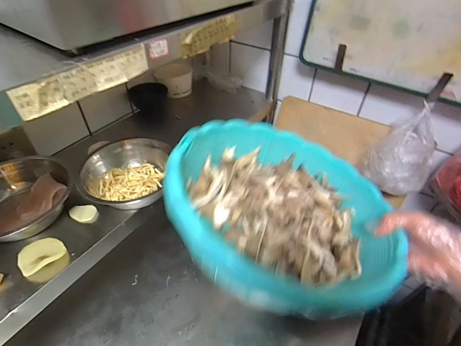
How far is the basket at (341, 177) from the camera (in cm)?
37.8
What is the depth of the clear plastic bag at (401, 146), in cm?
67.9
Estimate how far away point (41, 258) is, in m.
0.433
